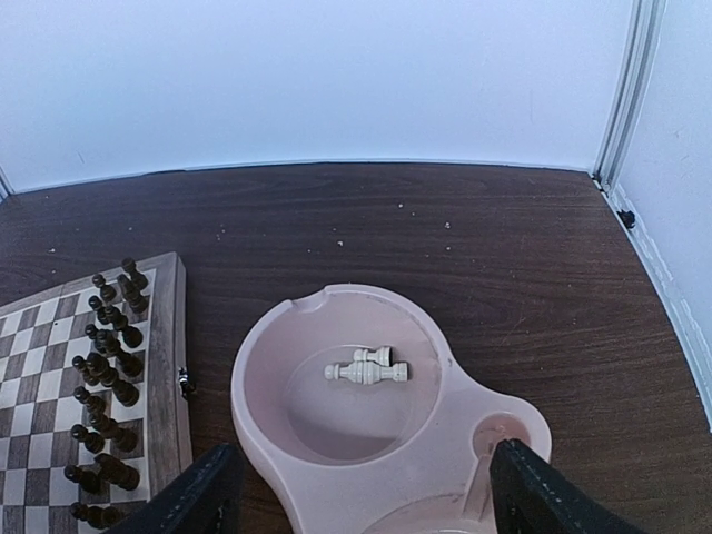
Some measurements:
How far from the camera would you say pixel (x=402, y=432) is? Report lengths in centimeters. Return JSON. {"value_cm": 23.4}
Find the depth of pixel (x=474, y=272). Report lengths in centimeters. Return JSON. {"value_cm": 33.8}
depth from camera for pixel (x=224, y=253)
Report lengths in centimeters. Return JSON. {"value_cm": 37.7}
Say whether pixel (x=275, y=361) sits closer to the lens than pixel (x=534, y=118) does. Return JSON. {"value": true}
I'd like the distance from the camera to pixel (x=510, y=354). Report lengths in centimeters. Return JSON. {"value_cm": 27.5}
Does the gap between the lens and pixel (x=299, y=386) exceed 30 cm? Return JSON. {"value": false}
